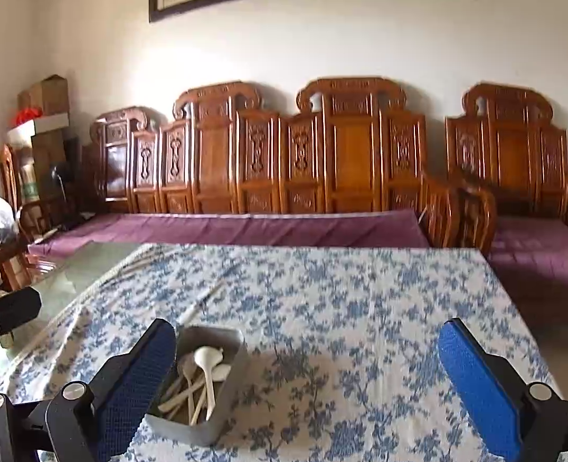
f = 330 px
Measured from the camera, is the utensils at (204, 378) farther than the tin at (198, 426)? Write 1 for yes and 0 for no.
1

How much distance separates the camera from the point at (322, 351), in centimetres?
54.7 centimetres.

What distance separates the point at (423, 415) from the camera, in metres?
0.384 metres.

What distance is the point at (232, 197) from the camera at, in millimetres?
1660 millimetres.

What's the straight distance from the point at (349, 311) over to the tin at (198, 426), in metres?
0.390 metres.

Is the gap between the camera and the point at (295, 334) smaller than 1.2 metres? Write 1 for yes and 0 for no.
1

